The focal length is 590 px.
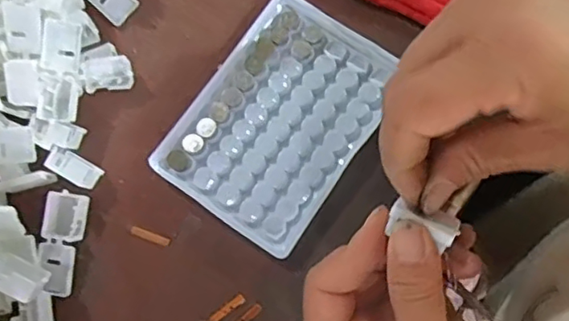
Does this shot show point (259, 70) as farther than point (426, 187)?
Yes

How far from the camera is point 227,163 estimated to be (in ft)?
1.098

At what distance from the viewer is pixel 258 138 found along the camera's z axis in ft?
1.107

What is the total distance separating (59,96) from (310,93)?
0.460 feet

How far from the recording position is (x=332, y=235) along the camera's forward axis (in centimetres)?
32.4

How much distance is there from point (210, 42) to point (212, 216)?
0.347 feet

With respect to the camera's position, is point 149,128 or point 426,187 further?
point 149,128

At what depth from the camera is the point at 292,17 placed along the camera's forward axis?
35.1cm

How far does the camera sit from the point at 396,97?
208 millimetres

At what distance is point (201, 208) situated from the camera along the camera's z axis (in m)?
0.325

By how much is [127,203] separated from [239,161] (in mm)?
67

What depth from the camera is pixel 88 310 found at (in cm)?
32.3

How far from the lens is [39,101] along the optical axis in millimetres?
336

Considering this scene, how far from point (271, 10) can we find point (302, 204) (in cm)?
11.8

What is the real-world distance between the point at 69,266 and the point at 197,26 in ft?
0.512

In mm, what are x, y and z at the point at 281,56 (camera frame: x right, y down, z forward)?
(-1, -60, 347)

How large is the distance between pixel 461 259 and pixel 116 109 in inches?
8.51

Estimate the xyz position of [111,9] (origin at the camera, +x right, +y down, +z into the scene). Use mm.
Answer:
(-103, -90, 366)

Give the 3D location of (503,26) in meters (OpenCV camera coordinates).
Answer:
(0.071, -0.044, 0.190)

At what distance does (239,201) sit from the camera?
328 millimetres
